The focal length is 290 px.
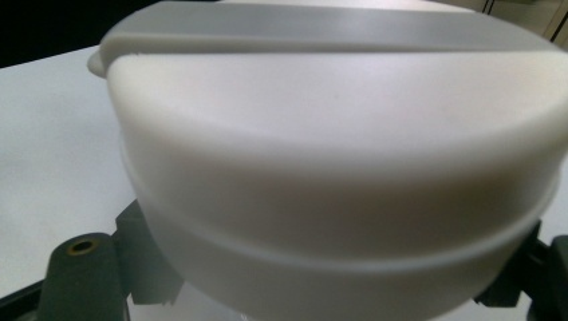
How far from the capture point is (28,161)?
0.663ft

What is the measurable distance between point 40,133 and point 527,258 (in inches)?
11.80

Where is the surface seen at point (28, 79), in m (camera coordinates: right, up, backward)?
(-0.265, 0.084, -0.301)

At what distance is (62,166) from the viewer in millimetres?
199

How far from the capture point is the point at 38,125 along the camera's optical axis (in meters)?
0.24

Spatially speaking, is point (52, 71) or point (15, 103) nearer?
point (15, 103)

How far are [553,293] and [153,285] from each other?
0.289ft

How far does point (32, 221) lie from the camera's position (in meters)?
0.16

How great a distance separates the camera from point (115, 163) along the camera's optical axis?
20.2cm

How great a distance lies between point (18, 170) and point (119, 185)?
7.5 cm

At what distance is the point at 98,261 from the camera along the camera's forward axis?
56 millimetres

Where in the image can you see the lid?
[335, 133]

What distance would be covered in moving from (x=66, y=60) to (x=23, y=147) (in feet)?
0.59

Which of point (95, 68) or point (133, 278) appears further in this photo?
point (95, 68)

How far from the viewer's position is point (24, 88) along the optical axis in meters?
0.29

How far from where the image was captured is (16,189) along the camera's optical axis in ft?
0.60

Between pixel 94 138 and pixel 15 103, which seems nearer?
pixel 94 138

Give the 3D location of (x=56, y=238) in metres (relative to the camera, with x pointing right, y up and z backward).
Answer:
(-0.121, -0.042, -0.155)
